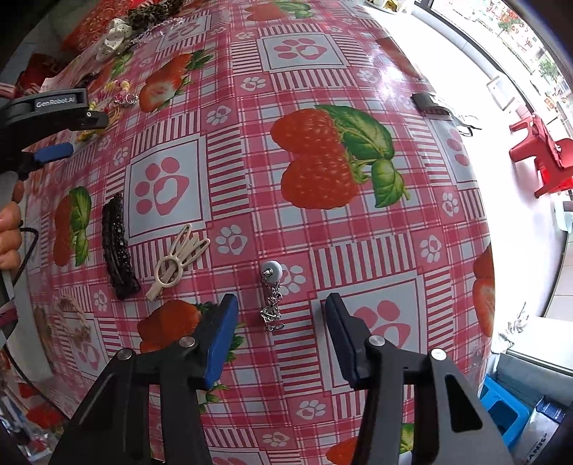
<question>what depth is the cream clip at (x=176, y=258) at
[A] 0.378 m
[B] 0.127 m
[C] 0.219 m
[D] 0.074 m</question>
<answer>B</answer>
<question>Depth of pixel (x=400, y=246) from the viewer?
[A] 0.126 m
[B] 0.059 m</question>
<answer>A</answer>
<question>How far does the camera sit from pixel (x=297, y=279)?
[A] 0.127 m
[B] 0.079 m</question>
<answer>A</answer>
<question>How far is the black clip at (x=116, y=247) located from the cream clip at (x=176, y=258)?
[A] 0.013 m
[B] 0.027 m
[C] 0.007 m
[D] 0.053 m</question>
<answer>D</answer>
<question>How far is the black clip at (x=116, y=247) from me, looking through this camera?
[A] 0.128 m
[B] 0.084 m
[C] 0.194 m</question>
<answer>A</answer>
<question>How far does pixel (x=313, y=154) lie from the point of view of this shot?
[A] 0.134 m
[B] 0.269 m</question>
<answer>A</answer>
